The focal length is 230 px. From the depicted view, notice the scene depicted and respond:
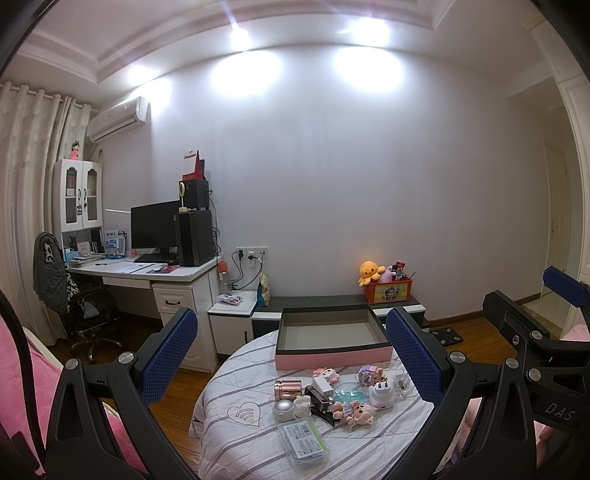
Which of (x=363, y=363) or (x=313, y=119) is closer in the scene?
(x=363, y=363)

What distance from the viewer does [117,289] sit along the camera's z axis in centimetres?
186.0

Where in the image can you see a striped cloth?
(236, 439)

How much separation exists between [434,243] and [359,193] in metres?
0.731

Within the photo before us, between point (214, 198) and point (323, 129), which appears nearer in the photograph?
point (323, 129)

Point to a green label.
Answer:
(303, 444)

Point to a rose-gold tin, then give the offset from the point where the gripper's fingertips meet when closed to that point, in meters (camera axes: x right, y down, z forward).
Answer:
(287, 390), offset (-0.005, 0.235, 0.222)

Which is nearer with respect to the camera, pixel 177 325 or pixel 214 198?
pixel 177 325

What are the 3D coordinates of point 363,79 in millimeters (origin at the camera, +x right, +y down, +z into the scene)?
(590, -1314, 1405)

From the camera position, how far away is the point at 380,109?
4.698 ft

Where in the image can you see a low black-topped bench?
(332, 301)

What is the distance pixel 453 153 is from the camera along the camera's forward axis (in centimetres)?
141.5

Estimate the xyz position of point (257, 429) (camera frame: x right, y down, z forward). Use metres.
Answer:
(-0.053, 0.312, 0.282)

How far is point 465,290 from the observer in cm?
154.9

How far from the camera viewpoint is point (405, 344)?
8.5cm

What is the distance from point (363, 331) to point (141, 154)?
2.139 meters

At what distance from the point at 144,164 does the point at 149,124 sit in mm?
386

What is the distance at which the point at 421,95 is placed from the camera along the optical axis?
1373 millimetres

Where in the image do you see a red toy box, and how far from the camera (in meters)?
(387, 292), 1.404 meters

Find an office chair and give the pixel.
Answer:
[70, 295]

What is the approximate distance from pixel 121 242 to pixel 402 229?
7.940ft

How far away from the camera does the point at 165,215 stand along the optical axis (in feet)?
4.953

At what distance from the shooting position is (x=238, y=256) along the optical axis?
5.416ft
